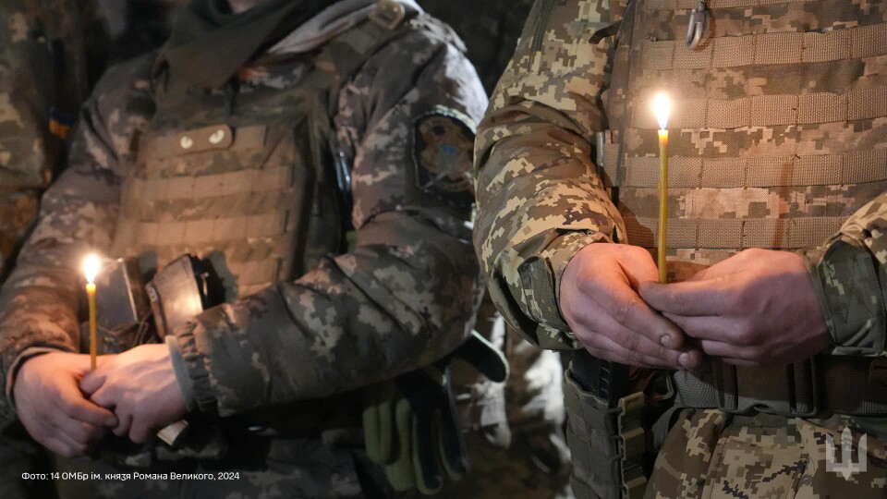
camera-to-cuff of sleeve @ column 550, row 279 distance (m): 1.10
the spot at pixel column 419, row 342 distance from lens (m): 1.50
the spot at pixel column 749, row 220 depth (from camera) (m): 1.13
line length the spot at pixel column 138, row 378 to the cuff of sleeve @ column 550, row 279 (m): 0.58
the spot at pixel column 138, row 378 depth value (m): 1.46
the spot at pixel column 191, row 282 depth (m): 1.54
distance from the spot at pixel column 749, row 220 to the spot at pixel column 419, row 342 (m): 0.49
